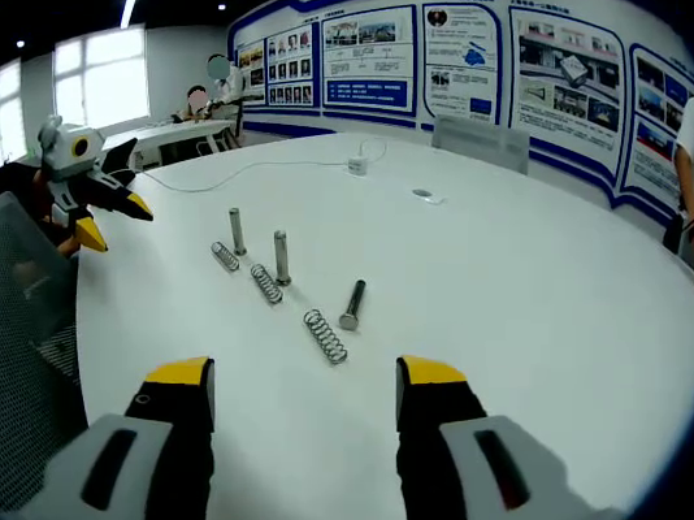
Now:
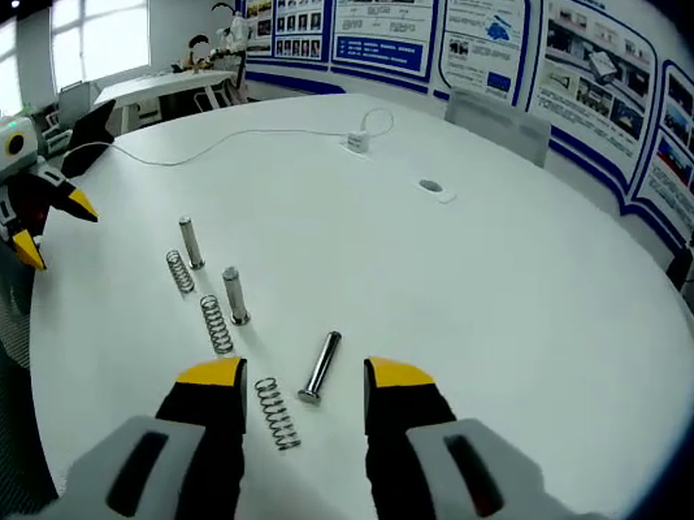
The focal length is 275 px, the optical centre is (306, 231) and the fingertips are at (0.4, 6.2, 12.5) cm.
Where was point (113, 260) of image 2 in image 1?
[161, 256]
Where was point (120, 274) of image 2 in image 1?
[167, 267]
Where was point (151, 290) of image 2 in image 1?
[197, 275]
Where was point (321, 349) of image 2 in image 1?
[352, 290]
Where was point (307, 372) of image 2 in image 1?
[343, 308]
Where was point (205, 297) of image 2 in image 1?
[255, 266]
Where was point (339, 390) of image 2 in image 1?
[370, 322]
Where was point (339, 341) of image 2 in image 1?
[365, 287]
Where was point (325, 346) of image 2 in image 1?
[354, 287]
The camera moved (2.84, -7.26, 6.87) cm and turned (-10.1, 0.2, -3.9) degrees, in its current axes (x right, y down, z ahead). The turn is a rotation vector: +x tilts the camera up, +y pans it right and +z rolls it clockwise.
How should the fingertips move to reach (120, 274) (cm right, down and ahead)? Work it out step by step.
Same point in image 1: (167, 267)
Lens distortion: too large to triangulate
Depth ~ 24.4 cm
Right of the camera ~ -20.0 cm
Down from the camera ~ 4.6 cm
Offset = (right, down, depth) - fingertips = (-20.0, 4.6, 24.4) - (0.4, 6.2, 12.5) = (-20.4, -1.6, 11.9) cm
Between the fingers? no
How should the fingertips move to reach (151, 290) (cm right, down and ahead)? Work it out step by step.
Same point in image 1: (197, 275)
Lens distortion: too large to triangulate
Depth ~ 23.3 cm
Right of the camera ~ -15.1 cm
Down from the camera ~ 5.7 cm
Offset = (right, down, depth) - fingertips = (-15.1, 5.7, 23.3) - (0.4, 6.2, 12.5) = (-15.5, -0.5, 10.8) cm
Between the fingers? no
